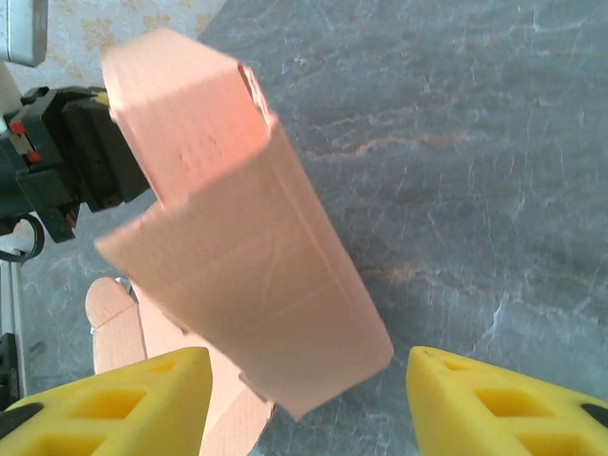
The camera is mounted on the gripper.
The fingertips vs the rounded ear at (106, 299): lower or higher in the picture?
lower

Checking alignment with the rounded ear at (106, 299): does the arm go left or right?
left

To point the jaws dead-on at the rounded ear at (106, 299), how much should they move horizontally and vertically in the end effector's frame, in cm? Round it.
left by 15 and down by 9

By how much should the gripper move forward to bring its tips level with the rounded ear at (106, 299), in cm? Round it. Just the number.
15

